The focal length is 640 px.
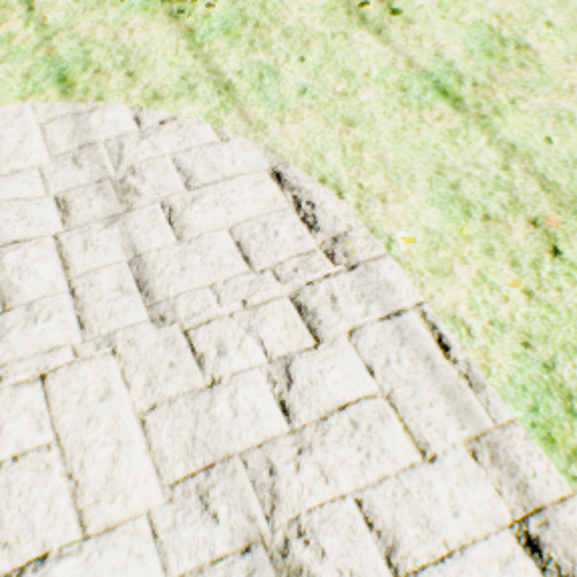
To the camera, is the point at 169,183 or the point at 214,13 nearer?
the point at 169,183

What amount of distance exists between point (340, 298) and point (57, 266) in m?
1.70

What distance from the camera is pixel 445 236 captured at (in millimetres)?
4110

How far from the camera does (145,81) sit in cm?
494

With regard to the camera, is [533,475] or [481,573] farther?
[533,475]

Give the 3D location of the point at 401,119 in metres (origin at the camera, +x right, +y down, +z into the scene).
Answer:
(0.82, -1.28, 4.78)

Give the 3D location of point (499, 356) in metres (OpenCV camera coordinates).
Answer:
(1.09, 0.33, 3.62)

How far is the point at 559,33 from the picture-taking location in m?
5.58

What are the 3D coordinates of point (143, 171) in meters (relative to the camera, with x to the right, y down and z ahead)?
(-1.01, -0.82, 4.30)

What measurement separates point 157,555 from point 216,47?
398 centimetres

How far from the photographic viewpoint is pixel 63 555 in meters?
2.88

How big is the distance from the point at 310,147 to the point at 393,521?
252 centimetres

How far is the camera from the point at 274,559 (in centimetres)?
295

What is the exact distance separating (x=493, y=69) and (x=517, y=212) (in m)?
1.60

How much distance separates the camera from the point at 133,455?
3.16 m

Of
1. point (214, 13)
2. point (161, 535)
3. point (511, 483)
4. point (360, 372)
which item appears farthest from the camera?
point (214, 13)

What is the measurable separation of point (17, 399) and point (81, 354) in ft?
1.27

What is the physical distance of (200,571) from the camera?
2894 mm

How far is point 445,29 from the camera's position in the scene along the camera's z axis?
5.56m

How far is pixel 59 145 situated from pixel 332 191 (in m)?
1.99

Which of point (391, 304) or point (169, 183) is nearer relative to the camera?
point (391, 304)

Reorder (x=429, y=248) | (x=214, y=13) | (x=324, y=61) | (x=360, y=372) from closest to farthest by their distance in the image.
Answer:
(x=360, y=372)
(x=429, y=248)
(x=324, y=61)
(x=214, y=13)

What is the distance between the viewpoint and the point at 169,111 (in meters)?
4.72
